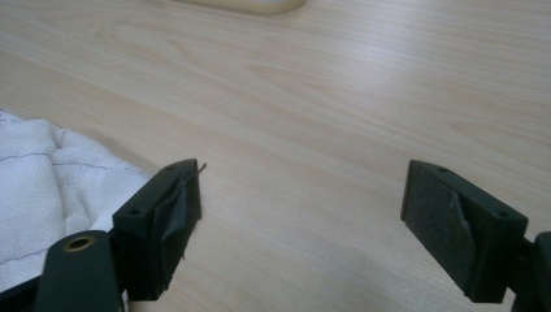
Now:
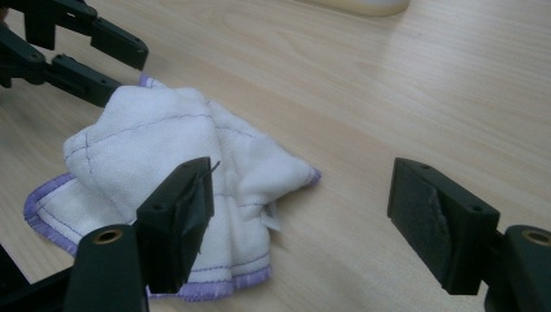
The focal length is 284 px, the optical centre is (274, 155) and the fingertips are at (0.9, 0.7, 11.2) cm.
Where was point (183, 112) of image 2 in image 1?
[6, 154]
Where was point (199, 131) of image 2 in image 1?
[24, 175]
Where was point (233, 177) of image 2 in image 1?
[81, 222]
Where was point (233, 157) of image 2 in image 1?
[81, 197]
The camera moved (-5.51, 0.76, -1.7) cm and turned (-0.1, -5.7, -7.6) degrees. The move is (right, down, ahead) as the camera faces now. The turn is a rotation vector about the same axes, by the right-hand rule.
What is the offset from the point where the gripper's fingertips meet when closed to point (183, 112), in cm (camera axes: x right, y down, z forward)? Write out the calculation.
In image 1: (6, 154)
Lens distortion: small
Corrected for the turn = (6, 154) rotated by (0.1, 5.7, 7.6) degrees = (57, 123)
Shift in x = 57 − 183 = -126 px
Pixels from centre = 57 − 274 = -217 px
Depth = (focal length × move right − pixels from centre × move ahead) ÷ shift = (284 × (-5.51) − (-217) × (-1.7)) ÷ (-126) = (-1564.84 − 368.9) ÷ (-126) = -1933.74 ÷ (-126) = 15.3 cm
Right of the camera = (x − centre x) × depth ÷ focal length = (183 − 274) × 15.3 ÷ 284 = -4.9 cm
Down from the camera = (y − centre y) × depth ÷ focal length = (112 − 155) × 15.3 ÷ 284 = -2.3 cm
From the fingertips = (right, down, depth) − fingertips = (-4.9, -2.3, 15.3) − (0.9, 0.7, 11.2) = (-5.8, -3.0, 4.1) cm
Would the fingertips close on that exact spot? no
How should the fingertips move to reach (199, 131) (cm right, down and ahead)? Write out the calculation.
In image 1: (24, 175)
Lens distortion: small
Corrected for the turn = (24, 175) rotated by (0.1, 5.7, 7.6) degrees = (70, 144)
Shift in x = 70 − 199 = -129 px
Pixels from centre = 70 − 274 = -204 px
Depth = (focal length × move right − pixels from centre × move ahead) ÷ shift = (284 × (-5.51) − (-204) × (-1.7)) ÷ (-129) = (-1564.84 − 346.8) ÷ (-129) = -1911.64 ÷ (-129) = 14.8 cm
Right of the camera = (x − centre x) × depth ÷ focal length = (199 − 274) × 14.8 ÷ 284 = -3.9 cm
Down from the camera = (y − centre y) × depth ÷ focal length = (131 − 155) × 14.8 ÷ 284 = -1.3 cm
From the fingertips = (right, down, depth) − fingertips = (-3.9, -1.3, 14.8) − (0.9, 0.7, 11.2) = (-4.8, -2.0, 3.6) cm
Would the fingertips close on that exact spot? no
